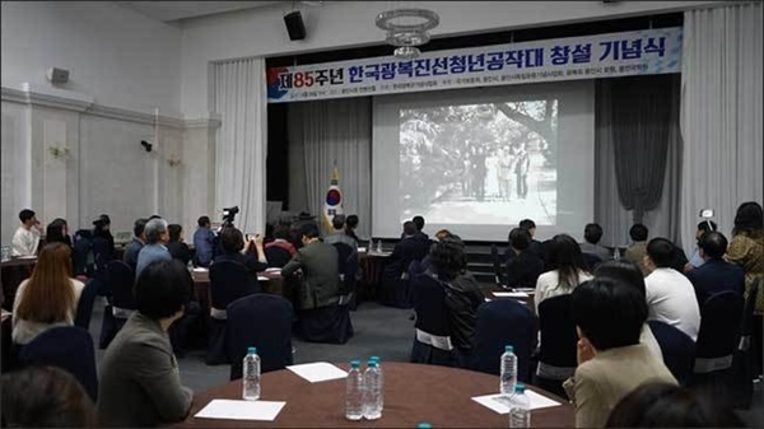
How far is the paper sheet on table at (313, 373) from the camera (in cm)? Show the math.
Opposite edges: (286, 367), (347, 374)
Actual span ≈ 25.7 cm
Apparent span = √((347 − 286)² + (374 − 367)²) = 61 px
Focal length ≈ 590 px
Distance = focal length × actual span / apparent span = 590 × 25.7 / 61 = 248.6 cm
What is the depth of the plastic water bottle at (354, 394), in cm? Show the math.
Opposite edges: (354, 360), (353, 421)
Actual span ≈ 20.6 cm
Apparent span = √((354 − 353)² + (421 − 360)²) = 61 px
Distance = focal length × actual span / apparent span = 590 × 20.6 / 61 = 199.2 cm
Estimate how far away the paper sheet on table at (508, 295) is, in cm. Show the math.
Opposite edges: (492, 294), (528, 294)
Actual span ≈ 28.0 cm
Apparent span = 528 − 492 = 36 px
Distance = focal length × actual span / apparent span = 590 × 28.0 / 36 = 458.9 cm
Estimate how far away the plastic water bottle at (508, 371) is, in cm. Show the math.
Opposite edges: (509, 345), (508, 397)
Actual span ≈ 20.5 cm
Apparent span = √((509 − 508)² + (397 − 345)²) = 52 px
Distance = focal length × actual span / apparent span = 590 × 20.5 / 52 = 232.6 cm
